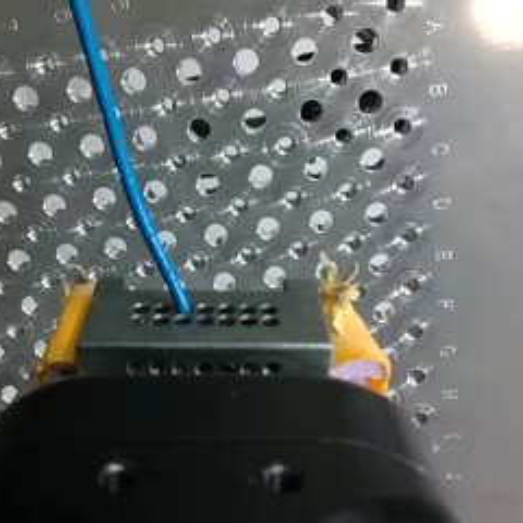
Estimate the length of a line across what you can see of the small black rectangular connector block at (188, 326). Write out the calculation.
Physical span ≈ 4.0 cm
Edges: (86, 326), (325, 328)
Span in the image = √((325 - 86)² + (328 - 326)²) = 239 px
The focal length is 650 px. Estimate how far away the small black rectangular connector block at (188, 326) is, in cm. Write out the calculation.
Distance = focal length × physical span / span in the image = 650 × 4.0 / 239 = 10.9 cm
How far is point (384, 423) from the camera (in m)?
0.084
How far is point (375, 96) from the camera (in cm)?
24.6
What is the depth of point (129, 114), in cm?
24.4
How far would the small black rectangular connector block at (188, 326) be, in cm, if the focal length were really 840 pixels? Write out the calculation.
Distance = focal length × physical span / span in the image = 840 × 4.0 / 239 = 14.1 cm
